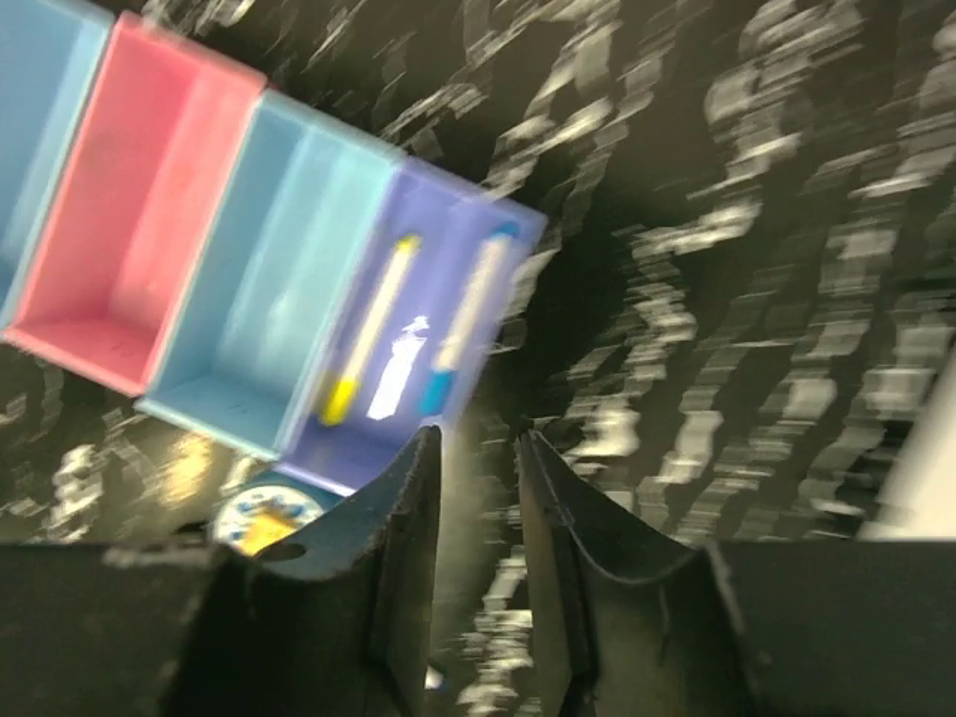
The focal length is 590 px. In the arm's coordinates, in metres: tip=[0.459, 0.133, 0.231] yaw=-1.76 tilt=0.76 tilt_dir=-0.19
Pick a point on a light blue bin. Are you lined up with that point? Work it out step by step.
Light blue bin: pixel (51, 38)
Going straight down, the gripper lands at: (480, 358)
Error right in the image ≈ -0.239 m
Error up in the image ≈ 0.184 m
Image right, in the arm's axes = (cos(yaw), sin(yaw)) = (cos(-1.76), sin(-1.76)) = (-0.188, -0.982)
Image up, in the arm's axes = (-sin(yaw), cos(yaw)) = (0.982, -0.188)
Move = error right * image right + error up * image up = -0.239 * (-0.188, -0.982) + 0.184 * (0.982, -0.188) = (0.226, 0.200) m
Target = tip + move = (0.459, 0.133) + (0.226, 0.200) = (0.685, 0.333) m
Distance to move = sqrt(0.226^2 + 0.200^2) = 0.302 m
Lined up (within 0.02 m)? 0.302 >= 0.02, so no
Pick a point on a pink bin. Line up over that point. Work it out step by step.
Pink bin: pixel (168, 118)
Going straight down, the gripper lands at: (480, 358)
Error right in the image ≈ -0.180 m
Error up in the image ≈ 0.144 m
Image right, in the arm's axes = (cos(yaw), sin(yaw)) = (cos(-1.76), sin(-1.76)) = (-0.188, -0.982)
Image up, in the arm's axes = (-sin(yaw), cos(yaw)) = (0.982, -0.188)
Move = error right * image right + error up * image up = -0.180 * (-0.188, -0.982) + 0.144 * (0.982, -0.188) = (0.175, 0.150) m
Target = tip + move = (0.459, 0.133) + (0.175, 0.150) = (0.634, 0.283) m
Distance to move = sqrt(0.175^2 + 0.150^2) = 0.230 m
Already lined up (within 0.02 m)? 0.230 >= 0.02, so no
